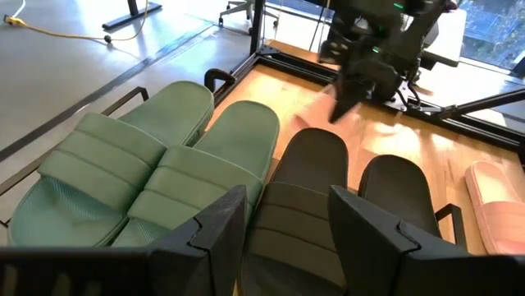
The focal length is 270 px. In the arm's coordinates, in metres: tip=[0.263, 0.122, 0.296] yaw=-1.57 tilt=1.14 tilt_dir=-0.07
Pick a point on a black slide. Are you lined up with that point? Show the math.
Black slide: at (290, 265)
Going straight down, the gripper lands at: (257, 291)
Error right in the picture ≈ 0.023 m
Error up in the picture ≈ 0.014 m
Picture right, in the arm's axes = (cos(yaw), sin(yaw)) = (cos(-1.57), sin(-1.57)) = (0.001, -1.000)
Picture up, in the arm's axes = (-sin(yaw), cos(yaw)) = (1.000, 0.001)
Move = error right * picture right + error up * picture up = 0.023 * (0.001, -1.000) + 0.014 * (1.000, 0.001) = (0.014, -0.023) m
Target = tip + move = (0.263, 0.122) + (0.014, -0.023) = (0.277, 0.099) m
Distance to move = sqrt(0.014^2 + (-0.023)^2) = 0.027 m
Lined up (within 0.02 m)? 0.027 >= 0.02, so no
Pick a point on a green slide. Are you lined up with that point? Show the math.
Green slide: at (95, 171)
Going straight down, the gripper lands at: (257, 291)
Error right in the picture ≈ -0.130 m
Error up in the picture ≈ 0.069 m
Picture right, in the arm's axes = (cos(yaw), sin(yaw)) = (cos(-1.57), sin(-1.57)) = (0.001, -1.000)
Picture up, in the arm's axes = (-sin(yaw), cos(yaw)) = (1.000, 0.001)
Move = error right * picture right + error up * picture up = -0.130 * (0.001, -1.000) + 0.069 * (1.000, 0.001) = (0.069, 0.130) m
Target = tip + move = (0.263, 0.122) + (0.069, 0.130) = (0.332, 0.252) m
Distance to move = sqrt(0.069^2 + 0.130^2) = 0.147 m
Lined up (within 0.02 m)? 0.147 >= 0.02, so no
